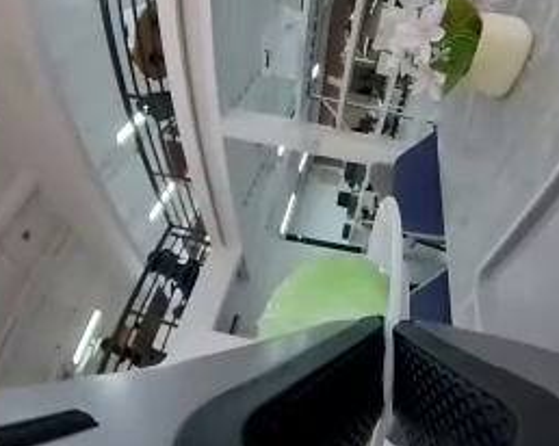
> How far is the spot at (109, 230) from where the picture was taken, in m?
About 6.647 m
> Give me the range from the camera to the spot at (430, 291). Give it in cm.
About 68.2 cm
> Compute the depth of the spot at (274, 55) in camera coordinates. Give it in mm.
About 2673 mm
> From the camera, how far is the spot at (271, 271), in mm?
About 6039 mm
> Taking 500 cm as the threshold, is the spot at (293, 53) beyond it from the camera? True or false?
False
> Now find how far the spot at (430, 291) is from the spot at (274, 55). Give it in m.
About 2.589 m
